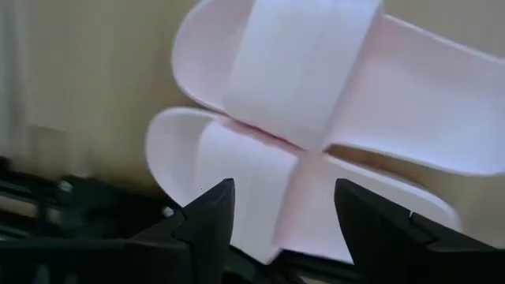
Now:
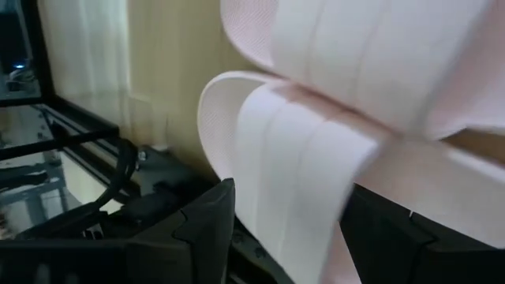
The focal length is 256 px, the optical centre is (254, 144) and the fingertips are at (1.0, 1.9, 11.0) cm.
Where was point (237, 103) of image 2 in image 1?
[191, 134]
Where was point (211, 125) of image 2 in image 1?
[161, 151]
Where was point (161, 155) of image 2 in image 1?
[89, 182]
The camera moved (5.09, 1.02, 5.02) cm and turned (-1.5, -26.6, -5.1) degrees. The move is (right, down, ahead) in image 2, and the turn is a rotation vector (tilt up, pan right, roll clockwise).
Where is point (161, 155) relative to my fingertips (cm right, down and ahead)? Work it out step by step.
In image 1: (89, 182)
Lens distortion: small
With the camera's turn undone = (89, 182) rotated by (1.5, 26.6, 5.1) degrees = (224, 162)
Shift in x = 224 - 161 = 63 px
Pixels from centre = 224 - 254 = -30 px
Depth = (focal length * move right - pixels from centre * move ahead) / shift = (256 * 5.09 - (-30) * 5.02) / 63 = (1303.04 - (-150.6)) / 63 = 1453.64 / 63 = 23.1 cm
Right of the camera = (x - centre x) * depth / focal length = (161 - 254) * 23.1 / 256 = -8.4 cm
Down from the camera = (y - centre y) * depth / focal length = (155 - 144) * 23.1 / 256 = 1.0 cm
From the fingertips = (right, down, depth) - fingertips = (-8.4, 1.0, 23.1) - (1.0, 1.9, 11.0) = (-9.4, -0.9, 12.1) cm
Between the fingers? no
